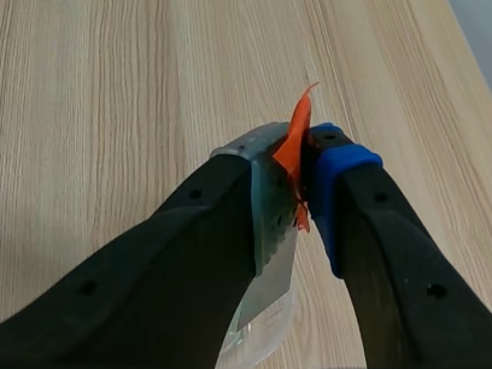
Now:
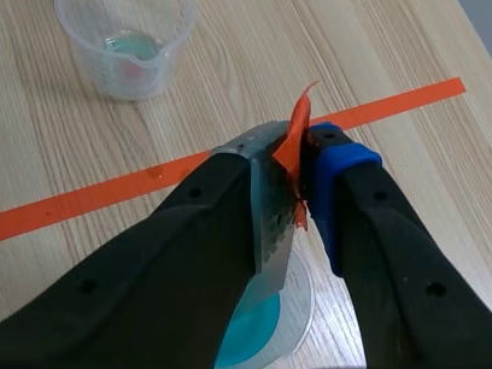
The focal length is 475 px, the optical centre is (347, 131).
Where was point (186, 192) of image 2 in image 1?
on the gripper
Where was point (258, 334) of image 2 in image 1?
out of view
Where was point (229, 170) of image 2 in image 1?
on the gripper
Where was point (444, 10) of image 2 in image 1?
out of view
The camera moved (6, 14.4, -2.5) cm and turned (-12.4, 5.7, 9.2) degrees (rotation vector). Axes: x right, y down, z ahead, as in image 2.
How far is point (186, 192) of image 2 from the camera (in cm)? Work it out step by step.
Same point in image 1: it moves with the camera, so can't triangulate
Depth by eye ≈ 9.1 cm
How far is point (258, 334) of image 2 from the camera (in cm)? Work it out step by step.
Same point in image 1: out of view, so can't triangulate
Depth by eye ≈ 34.7 cm
